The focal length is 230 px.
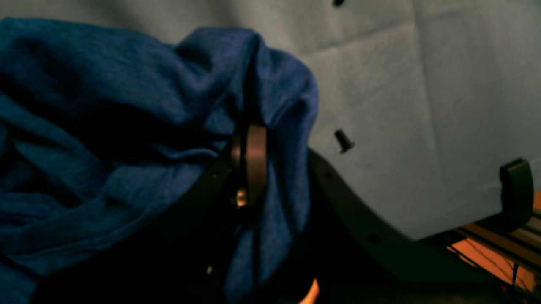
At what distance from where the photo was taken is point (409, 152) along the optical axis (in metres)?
0.186

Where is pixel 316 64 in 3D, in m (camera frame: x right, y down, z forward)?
(0.032, -0.062, 0.165)

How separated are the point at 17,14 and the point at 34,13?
0.011 m

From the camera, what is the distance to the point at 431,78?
0.177 metres

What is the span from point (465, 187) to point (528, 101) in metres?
0.087

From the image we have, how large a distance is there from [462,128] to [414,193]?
0.215 feet

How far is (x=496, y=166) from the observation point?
0.651 feet

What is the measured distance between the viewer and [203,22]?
0.153 m

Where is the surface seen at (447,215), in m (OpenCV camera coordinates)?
(0.154, 0.055, 0.201)

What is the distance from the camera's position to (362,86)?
0.563 feet

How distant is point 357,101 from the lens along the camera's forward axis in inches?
6.82

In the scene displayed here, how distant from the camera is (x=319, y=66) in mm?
165

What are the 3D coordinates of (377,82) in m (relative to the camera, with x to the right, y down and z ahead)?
(0.079, -0.052, 0.173)

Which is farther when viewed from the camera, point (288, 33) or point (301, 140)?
point (288, 33)

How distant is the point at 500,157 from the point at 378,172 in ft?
0.372

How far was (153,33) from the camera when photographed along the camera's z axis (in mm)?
150

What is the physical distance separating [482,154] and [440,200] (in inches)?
2.06

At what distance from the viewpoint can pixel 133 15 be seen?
0.147m

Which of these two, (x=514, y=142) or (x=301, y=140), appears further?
(x=514, y=142)

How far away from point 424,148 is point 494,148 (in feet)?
0.216

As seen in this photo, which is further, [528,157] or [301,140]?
[528,157]
